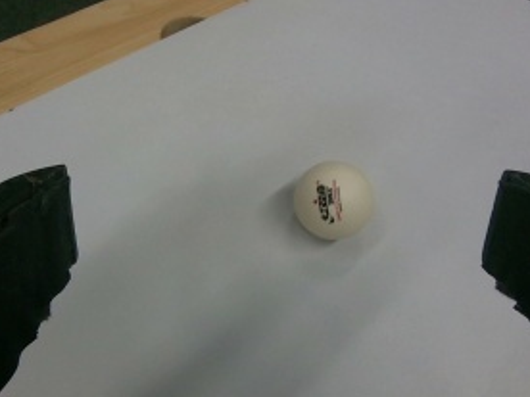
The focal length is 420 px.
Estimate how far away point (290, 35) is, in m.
0.321
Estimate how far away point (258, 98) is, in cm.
28.0
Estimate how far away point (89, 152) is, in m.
0.249
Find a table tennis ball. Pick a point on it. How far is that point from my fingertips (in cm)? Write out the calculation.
Where the fingertips would meet: pixel (275, 194), depth ≈ 11.4 cm
Table tennis ball: pixel (335, 190), depth ≈ 19.6 cm
Ahead = object depth − fingertip depth = 19.6 − 11.4 = 8.2 cm
Right of the fingertips ≈ 3.5 cm
Down from the fingertips ≈ 0.4 cm
Straight-line distance = √(ahead² + right² + down²) = √(8.2² + 3.5² + 0.4²) = 8.9 cm
